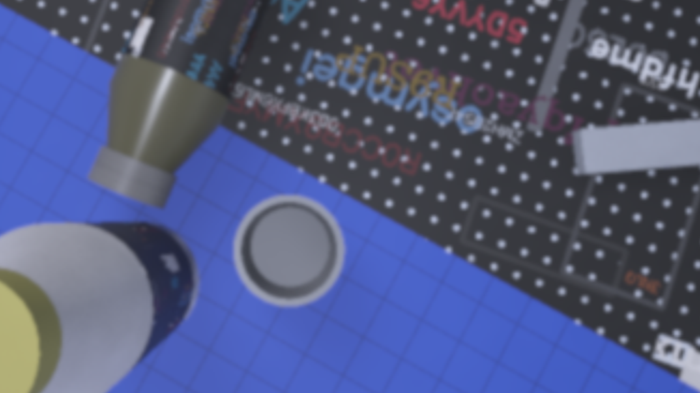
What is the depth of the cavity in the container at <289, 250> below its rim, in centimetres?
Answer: 3cm
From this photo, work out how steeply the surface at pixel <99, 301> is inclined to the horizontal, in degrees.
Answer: 71 deg
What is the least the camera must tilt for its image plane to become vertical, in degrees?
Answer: 86 deg
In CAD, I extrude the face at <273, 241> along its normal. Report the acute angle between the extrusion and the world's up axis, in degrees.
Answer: 0 deg
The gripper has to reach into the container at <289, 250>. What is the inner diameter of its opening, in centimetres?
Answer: 3cm
